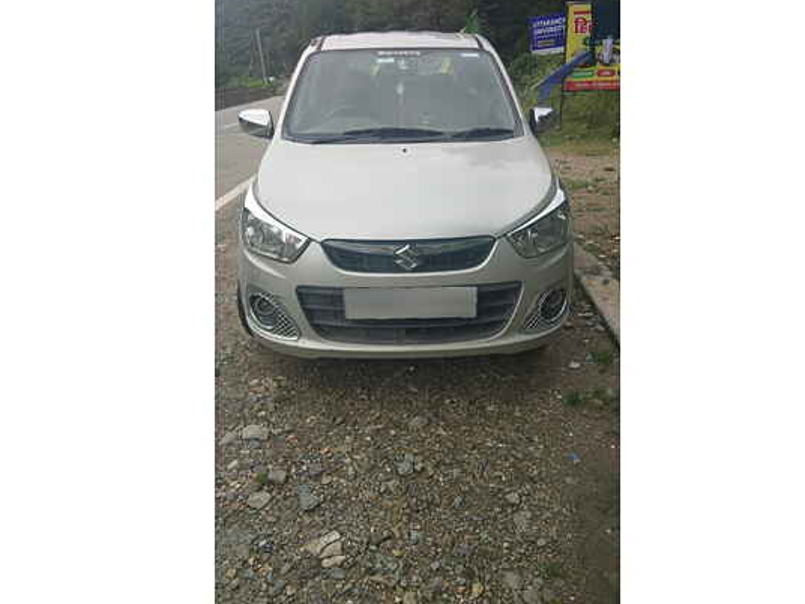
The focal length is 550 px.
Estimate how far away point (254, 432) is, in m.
1.873
